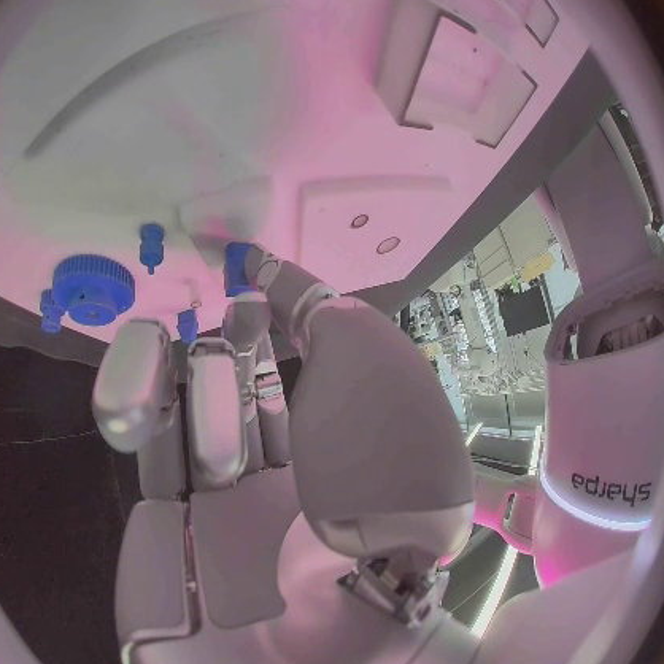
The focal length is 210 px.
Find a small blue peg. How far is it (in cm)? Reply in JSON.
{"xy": [150, 240], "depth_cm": 9.4}
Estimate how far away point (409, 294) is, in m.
0.38
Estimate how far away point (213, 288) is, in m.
0.18
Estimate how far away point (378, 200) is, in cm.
12.1
